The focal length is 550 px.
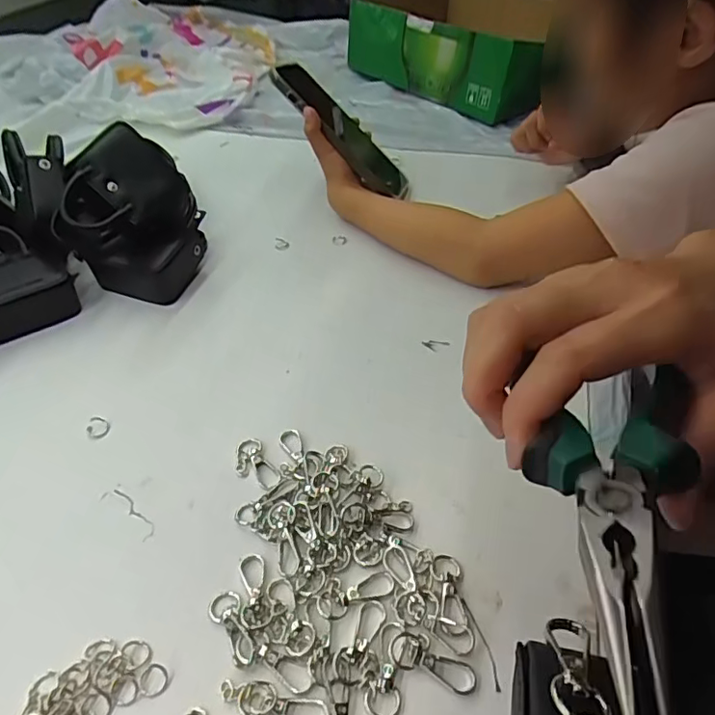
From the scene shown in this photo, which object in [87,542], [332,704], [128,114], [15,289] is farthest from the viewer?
[128,114]

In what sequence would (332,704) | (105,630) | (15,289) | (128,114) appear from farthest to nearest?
1. (128,114)
2. (15,289)
3. (105,630)
4. (332,704)

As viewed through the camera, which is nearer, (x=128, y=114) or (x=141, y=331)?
(x=141, y=331)

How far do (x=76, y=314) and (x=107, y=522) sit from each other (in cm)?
20.5

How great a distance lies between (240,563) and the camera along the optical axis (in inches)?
11.22

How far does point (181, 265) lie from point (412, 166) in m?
0.34

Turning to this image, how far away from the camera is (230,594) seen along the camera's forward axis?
0.896ft

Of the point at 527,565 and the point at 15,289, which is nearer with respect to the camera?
the point at 527,565

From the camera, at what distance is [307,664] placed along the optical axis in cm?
24.7

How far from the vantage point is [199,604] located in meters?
0.27

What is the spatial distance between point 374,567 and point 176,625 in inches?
3.89

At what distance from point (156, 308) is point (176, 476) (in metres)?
0.17

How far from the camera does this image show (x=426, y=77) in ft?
2.44

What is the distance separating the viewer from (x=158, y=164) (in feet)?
1.41

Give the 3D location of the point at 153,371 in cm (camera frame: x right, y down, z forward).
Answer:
(-14.6, 1.0, 39.6)

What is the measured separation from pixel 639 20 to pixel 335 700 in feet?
1.48

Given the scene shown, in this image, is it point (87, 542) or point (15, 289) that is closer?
point (87, 542)

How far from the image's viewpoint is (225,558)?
0.944ft

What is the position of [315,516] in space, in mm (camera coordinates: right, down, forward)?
(-23, 86, 299)

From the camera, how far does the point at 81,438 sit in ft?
1.12

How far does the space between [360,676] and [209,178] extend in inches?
20.94

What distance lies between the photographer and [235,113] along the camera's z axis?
0.69 meters

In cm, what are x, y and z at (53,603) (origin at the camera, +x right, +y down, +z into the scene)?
(-14.9, 12.1, 27.0)
